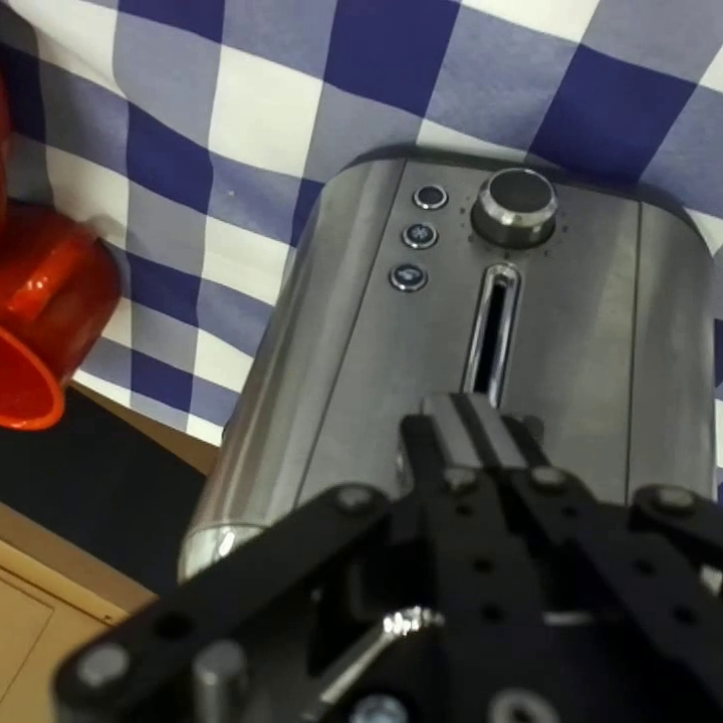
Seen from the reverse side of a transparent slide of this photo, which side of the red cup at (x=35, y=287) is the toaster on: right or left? Left
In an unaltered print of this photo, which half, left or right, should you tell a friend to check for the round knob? Right
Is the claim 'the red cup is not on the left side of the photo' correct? No
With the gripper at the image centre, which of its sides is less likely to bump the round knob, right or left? Left
